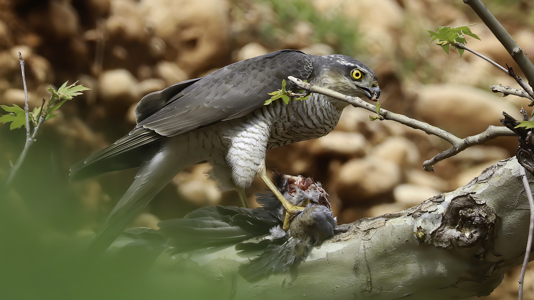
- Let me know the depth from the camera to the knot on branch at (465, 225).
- 458 millimetres.
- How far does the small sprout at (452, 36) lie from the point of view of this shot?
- 425 millimetres.
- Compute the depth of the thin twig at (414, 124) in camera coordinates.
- 422 millimetres.
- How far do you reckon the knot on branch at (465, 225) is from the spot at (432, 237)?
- 39 millimetres.
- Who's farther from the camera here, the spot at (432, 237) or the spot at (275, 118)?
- The spot at (275, 118).
